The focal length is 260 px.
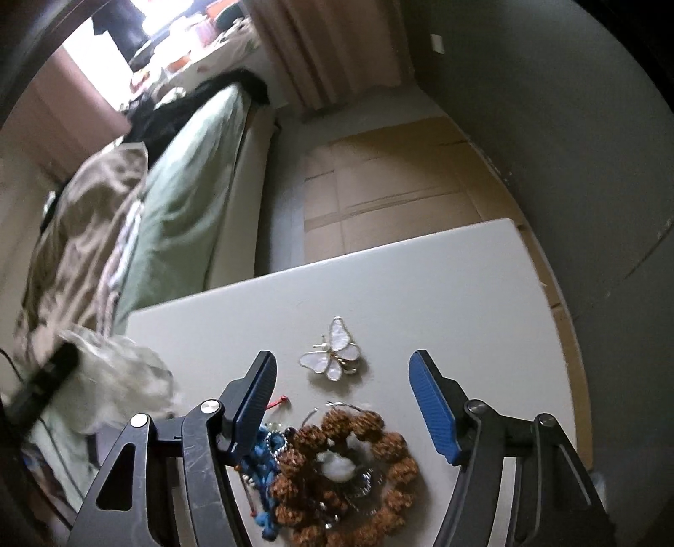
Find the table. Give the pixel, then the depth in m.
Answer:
(421, 286), 0.167 m

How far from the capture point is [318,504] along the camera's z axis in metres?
0.109

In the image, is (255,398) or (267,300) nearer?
(255,398)

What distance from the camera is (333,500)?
0.362ft

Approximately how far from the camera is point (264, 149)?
931 mm

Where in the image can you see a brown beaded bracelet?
(350, 467)

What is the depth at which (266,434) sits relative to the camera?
0.147 m

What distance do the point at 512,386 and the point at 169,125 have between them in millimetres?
1050

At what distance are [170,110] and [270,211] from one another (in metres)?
0.606

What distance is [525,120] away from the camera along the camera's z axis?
42.3 centimetres

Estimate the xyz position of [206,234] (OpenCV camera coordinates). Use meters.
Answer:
(-0.290, -0.119, 0.501)

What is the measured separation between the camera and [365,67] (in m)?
0.960

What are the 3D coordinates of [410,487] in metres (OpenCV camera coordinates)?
(0.038, 0.109, 0.108)

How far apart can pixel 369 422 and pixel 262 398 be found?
63mm

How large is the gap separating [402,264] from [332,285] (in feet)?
0.173

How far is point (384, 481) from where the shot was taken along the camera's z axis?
12.3 cm

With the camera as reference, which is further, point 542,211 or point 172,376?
point 542,211

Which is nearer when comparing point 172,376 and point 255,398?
point 255,398

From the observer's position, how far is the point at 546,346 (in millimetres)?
121

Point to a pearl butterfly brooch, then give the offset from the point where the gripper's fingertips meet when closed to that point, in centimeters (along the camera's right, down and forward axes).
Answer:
(333, 351), offset (-0.6, 0.4, 3.8)
